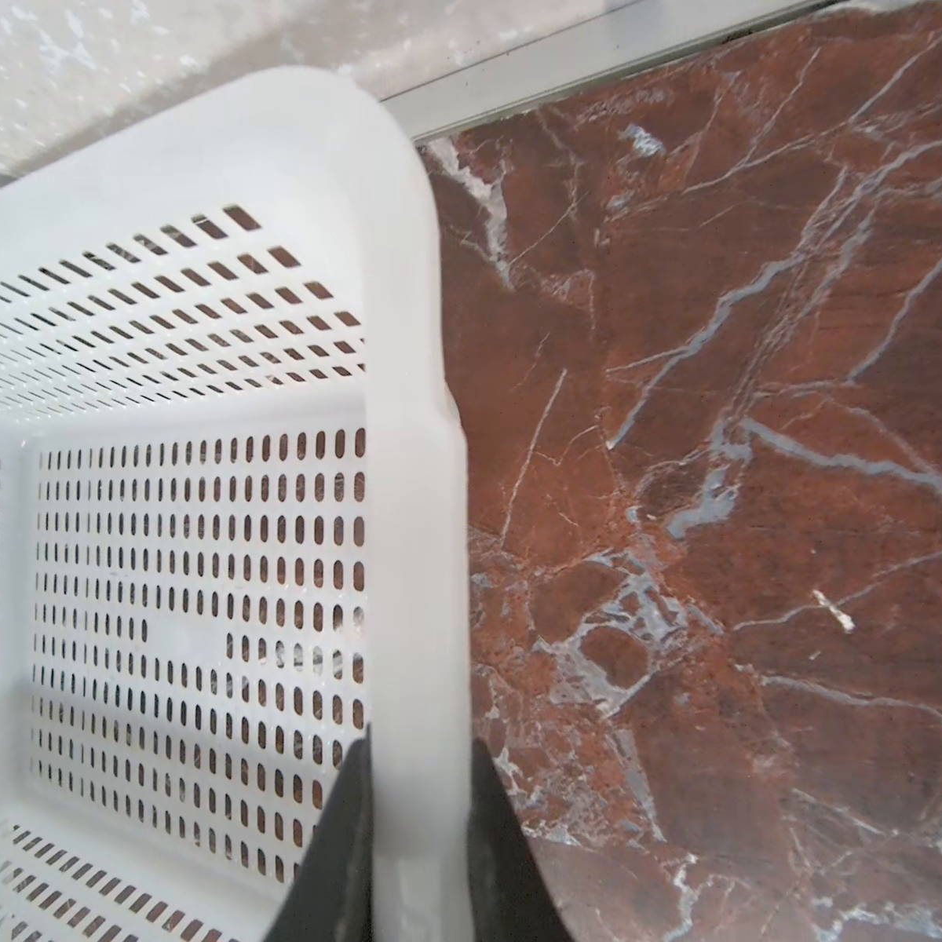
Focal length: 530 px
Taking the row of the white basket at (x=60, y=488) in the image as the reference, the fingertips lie below it.
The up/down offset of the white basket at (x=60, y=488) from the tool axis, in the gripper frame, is 5 cm down.
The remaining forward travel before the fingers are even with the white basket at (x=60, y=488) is 20 cm.
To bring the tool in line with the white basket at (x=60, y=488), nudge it left.
